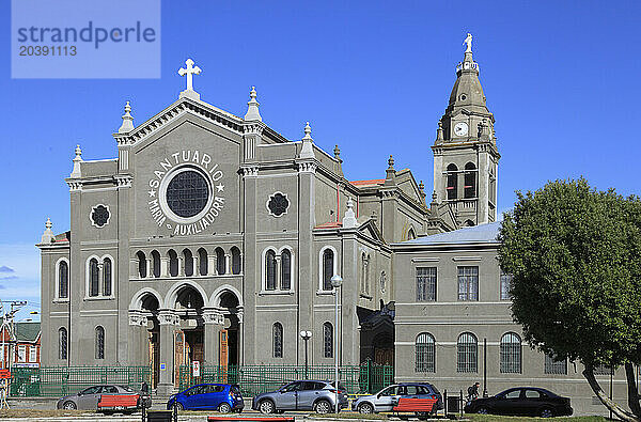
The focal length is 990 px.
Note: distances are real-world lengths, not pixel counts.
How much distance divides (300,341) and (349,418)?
21.2 meters

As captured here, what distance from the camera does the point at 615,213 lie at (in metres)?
35.7

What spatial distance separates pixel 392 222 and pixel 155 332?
17481 mm

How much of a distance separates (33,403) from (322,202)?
20.4 meters

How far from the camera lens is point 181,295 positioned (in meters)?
62.3

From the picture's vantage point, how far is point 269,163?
197ft

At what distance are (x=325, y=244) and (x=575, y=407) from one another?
17.6 metres

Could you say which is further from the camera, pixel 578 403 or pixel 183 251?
pixel 183 251

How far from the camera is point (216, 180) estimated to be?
61.8 m

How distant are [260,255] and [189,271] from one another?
503cm

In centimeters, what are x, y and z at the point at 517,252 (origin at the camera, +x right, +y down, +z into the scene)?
(719, 152, 3619)

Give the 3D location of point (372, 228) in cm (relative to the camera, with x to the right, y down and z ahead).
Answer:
(323, 107, 6191)

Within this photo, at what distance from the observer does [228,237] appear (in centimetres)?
6084

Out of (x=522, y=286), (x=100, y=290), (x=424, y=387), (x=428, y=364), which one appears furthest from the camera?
(x=100, y=290)

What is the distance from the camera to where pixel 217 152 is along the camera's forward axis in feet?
204

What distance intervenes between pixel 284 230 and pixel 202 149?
7873mm

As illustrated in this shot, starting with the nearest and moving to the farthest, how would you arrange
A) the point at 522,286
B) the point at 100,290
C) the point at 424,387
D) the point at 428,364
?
the point at 522,286
the point at 424,387
the point at 428,364
the point at 100,290

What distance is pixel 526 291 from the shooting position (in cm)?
3628

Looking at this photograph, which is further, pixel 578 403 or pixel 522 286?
pixel 578 403

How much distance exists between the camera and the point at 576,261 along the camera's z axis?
3522 centimetres

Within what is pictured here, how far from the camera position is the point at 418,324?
178 ft

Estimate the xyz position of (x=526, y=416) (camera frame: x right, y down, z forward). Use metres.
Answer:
(8.62, 8.60, 41.62)

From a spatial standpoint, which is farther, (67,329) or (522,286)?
(67,329)
